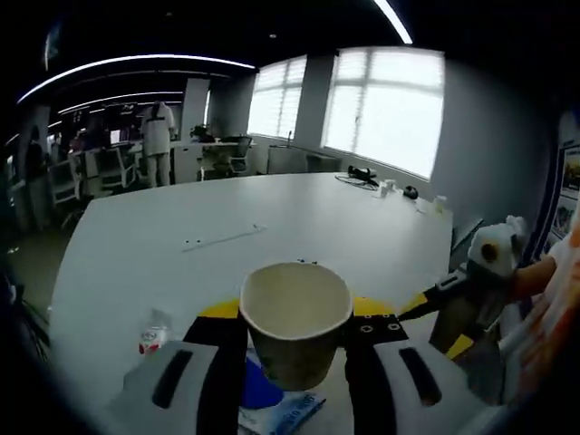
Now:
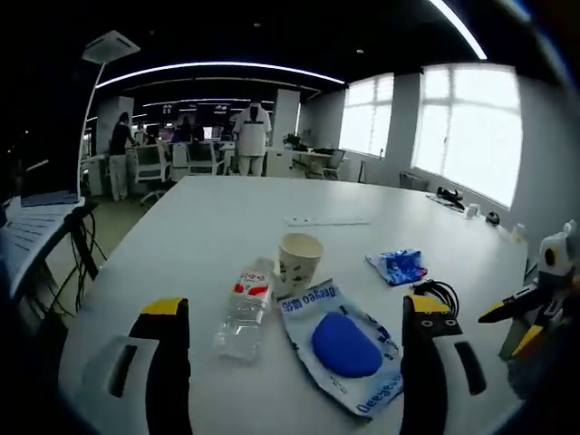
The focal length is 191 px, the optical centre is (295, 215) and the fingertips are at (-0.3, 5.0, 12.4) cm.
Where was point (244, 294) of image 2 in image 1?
[144, 354]
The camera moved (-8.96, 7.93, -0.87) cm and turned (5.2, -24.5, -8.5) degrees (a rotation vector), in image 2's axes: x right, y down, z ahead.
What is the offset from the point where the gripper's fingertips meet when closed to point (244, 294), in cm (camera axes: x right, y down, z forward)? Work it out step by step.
Match in image 1: (144, 354)
Lens distortion: too large to triangulate
Depth by eye ≈ 21.3 cm
Right of the camera ≈ -6.3 cm
Down from the camera ≈ 9.6 cm
Offset = (right, down, depth) - fingertips = (-6.3, 9.6, 21.3) - (-0.3, 5.0, 12.4) = (-6.0, 4.6, 8.9) cm
Between the fingers? no
